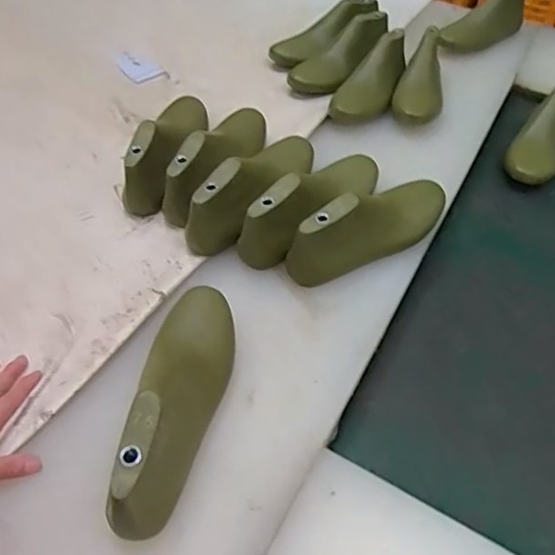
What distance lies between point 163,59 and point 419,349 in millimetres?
1031

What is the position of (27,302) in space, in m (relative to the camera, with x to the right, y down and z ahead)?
(-0.281, 0.028, 0.601)

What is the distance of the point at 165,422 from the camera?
435 millimetres

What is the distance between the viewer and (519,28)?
110.5 centimetres

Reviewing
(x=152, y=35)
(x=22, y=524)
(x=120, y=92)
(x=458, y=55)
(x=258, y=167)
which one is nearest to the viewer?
(x=22, y=524)

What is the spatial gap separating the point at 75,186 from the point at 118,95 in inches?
9.11

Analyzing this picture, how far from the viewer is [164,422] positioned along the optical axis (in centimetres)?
43.4

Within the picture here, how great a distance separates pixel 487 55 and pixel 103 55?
35.36 inches

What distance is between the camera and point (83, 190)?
723 millimetres

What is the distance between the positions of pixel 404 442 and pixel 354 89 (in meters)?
0.571

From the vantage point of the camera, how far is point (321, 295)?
2.080ft

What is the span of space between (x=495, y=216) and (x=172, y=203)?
46.7 centimetres

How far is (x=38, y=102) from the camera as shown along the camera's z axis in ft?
2.726

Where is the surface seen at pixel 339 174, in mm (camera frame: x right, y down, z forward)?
(83, -139, 720)

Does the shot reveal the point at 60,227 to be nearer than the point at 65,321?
No

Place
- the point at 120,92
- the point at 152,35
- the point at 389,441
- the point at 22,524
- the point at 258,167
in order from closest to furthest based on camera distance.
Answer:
the point at 22,524
the point at 389,441
the point at 258,167
the point at 120,92
the point at 152,35

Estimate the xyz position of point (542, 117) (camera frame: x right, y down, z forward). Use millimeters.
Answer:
(435, -263, 882)

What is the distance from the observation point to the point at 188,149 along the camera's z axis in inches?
26.11

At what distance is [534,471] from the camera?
556 mm

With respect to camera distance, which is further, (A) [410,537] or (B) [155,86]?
(B) [155,86]

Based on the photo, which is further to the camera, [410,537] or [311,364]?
[311,364]

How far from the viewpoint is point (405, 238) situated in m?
0.673

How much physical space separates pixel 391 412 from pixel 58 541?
34.0 centimetres
